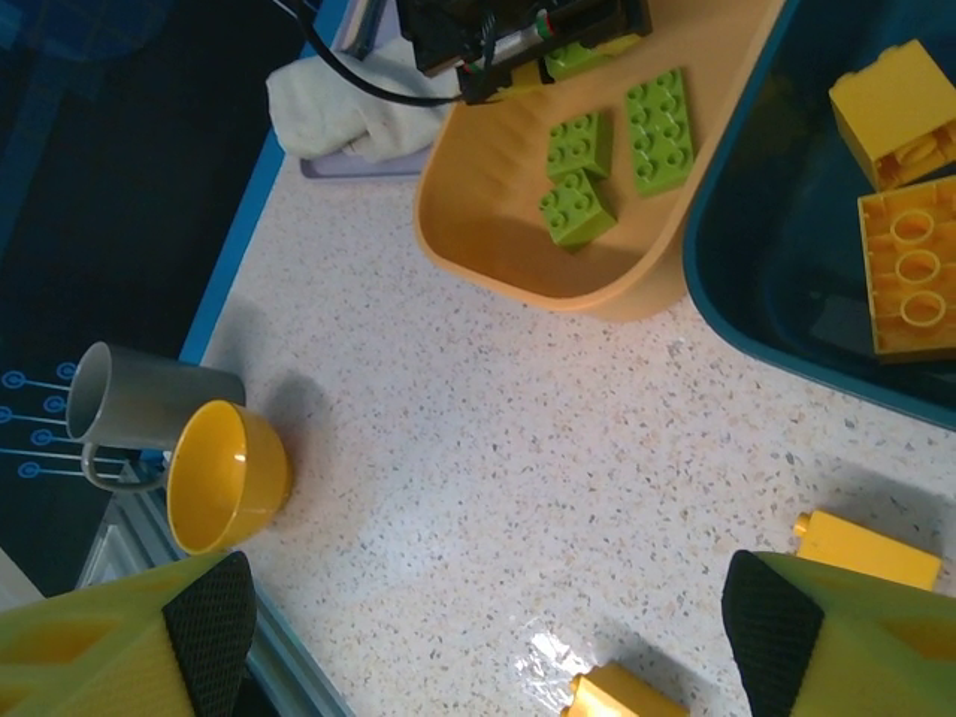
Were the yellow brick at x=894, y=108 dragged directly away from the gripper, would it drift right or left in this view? Right
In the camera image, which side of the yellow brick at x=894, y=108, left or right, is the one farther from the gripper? Right
